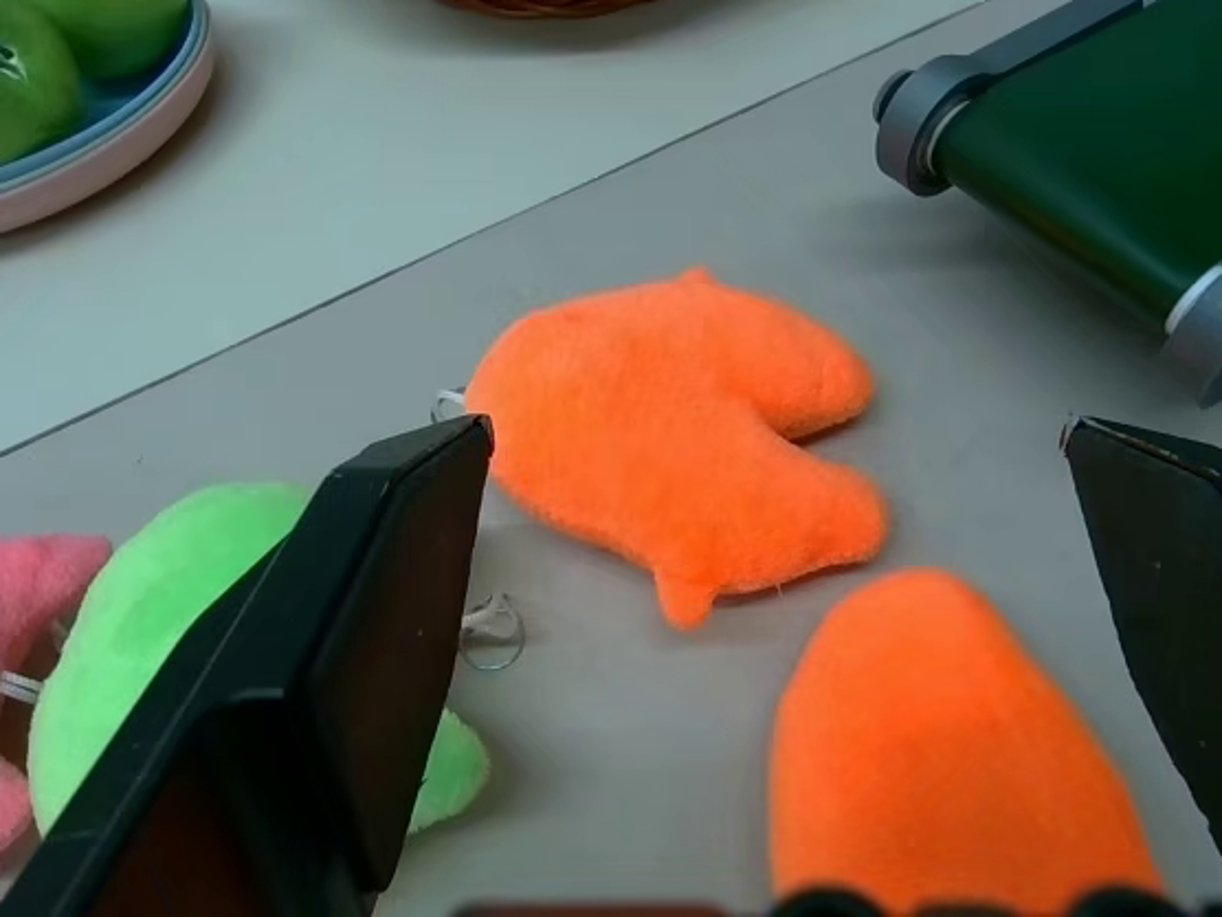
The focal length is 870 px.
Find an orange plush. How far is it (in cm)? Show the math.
Pixel: (943, 742)
Edges: (772, 742), (1097, 742)
Apparent size = 1097 − 772 = 325 px
Physical size ≈ 6.3 cm
Distance from the camera = focal length × physical size / apparent size = 870 × 6.3 / 325 = 16.9 cm
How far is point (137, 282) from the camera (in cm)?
31.9
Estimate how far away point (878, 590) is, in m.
0.188
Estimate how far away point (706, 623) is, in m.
0.215
